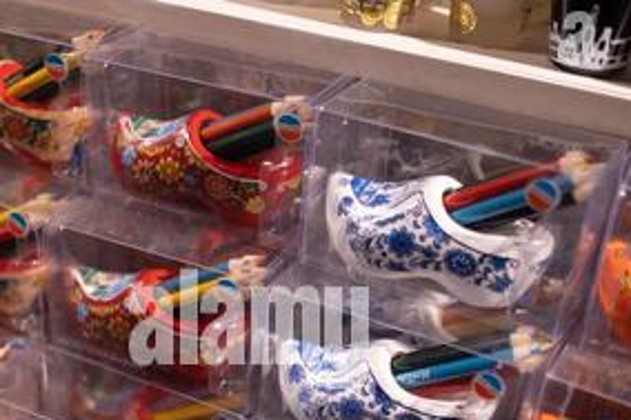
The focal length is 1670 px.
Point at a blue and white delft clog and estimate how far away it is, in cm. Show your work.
Location: (429, 241)
Edge pixels: (325, 205), (538, 274)
Size in the image = sqrt((538 - 325)^2 + (274 - 205)^2) = 224 px
Physical size: about 9.6 cm
Distance from the camera = focal length * physical size / size in the image = 1670 * 9.6 / 224 = 71.6 cm
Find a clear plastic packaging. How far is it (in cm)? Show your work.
Location: (418, 221)
Edge pixels: (307, 190), (596, 238)
Size in the image = sqrt((596 - 307)^2 + (238 - 190)^2) = 293 px
Physical size: about 12.7 cm
Distance from the camera = focal length * physical size / size in the image = 1670 * 12.7 / 293 = 72.4 cm
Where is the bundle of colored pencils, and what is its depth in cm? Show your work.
Location: (467, 356)
Edge pixels: (394, 374), (549, 338)
Size in the image = sqrt((549 - 394)^2 + (374 - 338)^2) = 159 px
Physical size: about 6.9 cm
Distance from the camera = focal length * physical size / size in the image = 1670 * 6.9 / 159 = 72.5 cm
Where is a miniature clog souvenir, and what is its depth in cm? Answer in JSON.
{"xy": [378, 401], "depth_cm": 73.4}
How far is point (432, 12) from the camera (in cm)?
76.2
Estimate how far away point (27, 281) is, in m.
0.838
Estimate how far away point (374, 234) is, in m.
0.727
